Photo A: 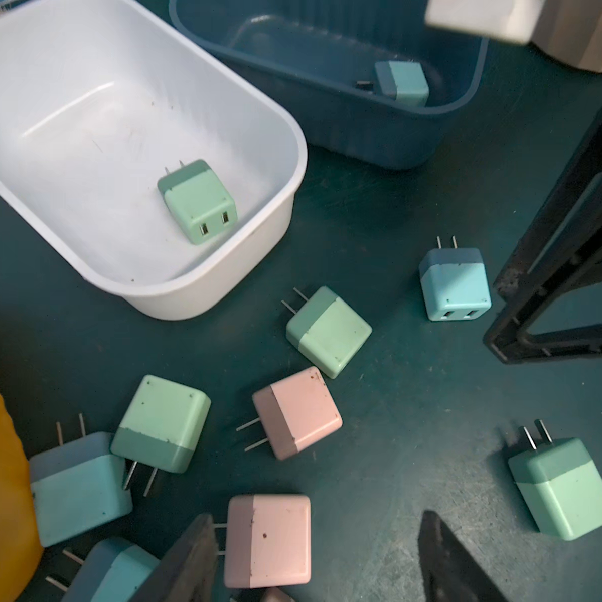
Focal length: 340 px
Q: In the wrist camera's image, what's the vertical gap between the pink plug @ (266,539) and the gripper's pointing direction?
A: Down: 0.089 meters.
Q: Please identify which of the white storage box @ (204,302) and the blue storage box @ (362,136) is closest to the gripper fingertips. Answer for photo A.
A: The white storage box.
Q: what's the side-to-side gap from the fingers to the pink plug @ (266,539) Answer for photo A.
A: Left: 0.027 meters.
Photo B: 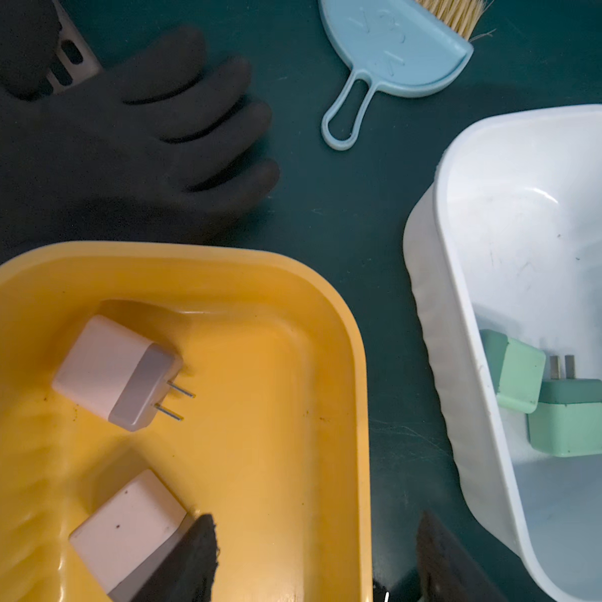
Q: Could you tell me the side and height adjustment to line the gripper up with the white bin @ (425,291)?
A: Right: 0.063 meters / up: 0.013 meters.
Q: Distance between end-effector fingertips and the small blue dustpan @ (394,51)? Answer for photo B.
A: Approx. 0.270 meters.
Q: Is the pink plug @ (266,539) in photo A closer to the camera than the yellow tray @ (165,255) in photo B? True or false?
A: False.
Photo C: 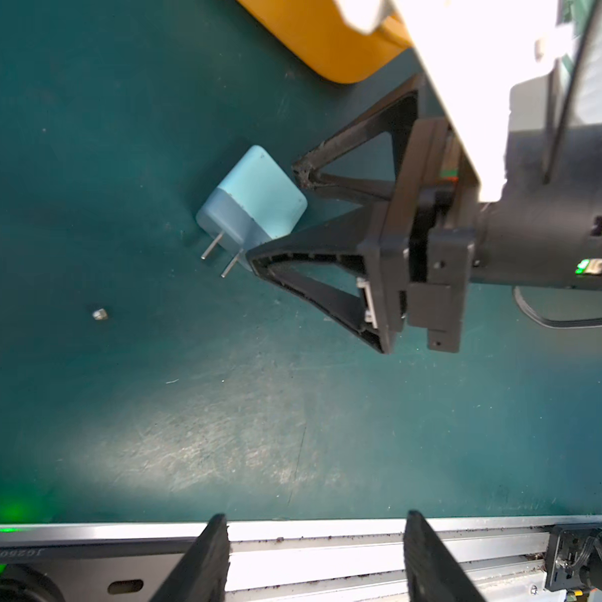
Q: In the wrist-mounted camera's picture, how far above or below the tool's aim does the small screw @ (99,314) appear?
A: Up: 0.018 meters.
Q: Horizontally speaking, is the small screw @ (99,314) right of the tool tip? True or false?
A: False.
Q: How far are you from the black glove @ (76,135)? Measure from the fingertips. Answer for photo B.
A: Approx. 0.193 meters.
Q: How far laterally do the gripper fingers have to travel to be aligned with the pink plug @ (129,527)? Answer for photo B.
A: Left: 0.089 meters.
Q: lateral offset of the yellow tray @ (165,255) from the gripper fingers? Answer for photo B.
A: Left: 0.064 meters.
